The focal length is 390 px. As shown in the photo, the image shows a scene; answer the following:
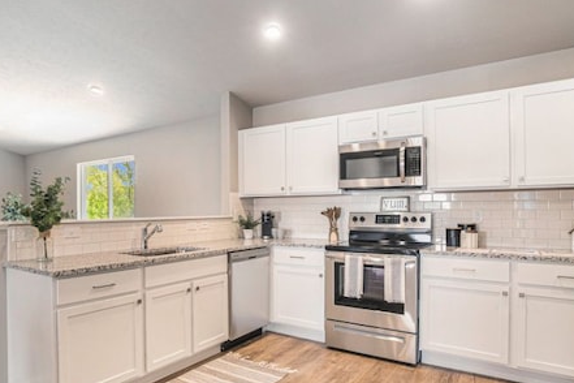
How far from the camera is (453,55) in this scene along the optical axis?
11.7 feet

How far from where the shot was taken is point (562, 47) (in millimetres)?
3444

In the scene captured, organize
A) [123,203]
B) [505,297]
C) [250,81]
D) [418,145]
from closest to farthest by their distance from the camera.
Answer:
[505,297] → [418,145] → [250,81] → [123,203]

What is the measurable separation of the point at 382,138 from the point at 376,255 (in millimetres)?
1094

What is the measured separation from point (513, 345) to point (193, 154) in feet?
13.8

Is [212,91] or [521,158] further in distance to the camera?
[212,91]

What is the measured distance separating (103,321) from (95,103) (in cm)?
376

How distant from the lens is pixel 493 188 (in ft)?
10.9

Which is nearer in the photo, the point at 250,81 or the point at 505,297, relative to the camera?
the point at 505,297

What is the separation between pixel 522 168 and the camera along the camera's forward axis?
320 centimetres

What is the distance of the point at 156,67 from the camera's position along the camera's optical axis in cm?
399

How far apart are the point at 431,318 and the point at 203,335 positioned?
5.92 ft

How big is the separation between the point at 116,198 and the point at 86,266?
483 centimetres

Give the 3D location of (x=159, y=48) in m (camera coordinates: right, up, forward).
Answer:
(-1.22, 1.35, 3.63)

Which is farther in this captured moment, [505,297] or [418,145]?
[418,145]

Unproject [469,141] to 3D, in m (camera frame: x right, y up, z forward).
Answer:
(1.44, 0.39, 3.38)

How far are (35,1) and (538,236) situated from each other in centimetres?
446

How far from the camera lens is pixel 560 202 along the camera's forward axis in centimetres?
337

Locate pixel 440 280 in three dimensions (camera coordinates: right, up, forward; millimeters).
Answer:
(1165, -697, 3143)

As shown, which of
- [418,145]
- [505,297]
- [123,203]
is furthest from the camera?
[123,203]

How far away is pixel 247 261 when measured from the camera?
3554mm

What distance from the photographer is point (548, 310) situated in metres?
2.83

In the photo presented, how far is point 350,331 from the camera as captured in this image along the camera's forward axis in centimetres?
338
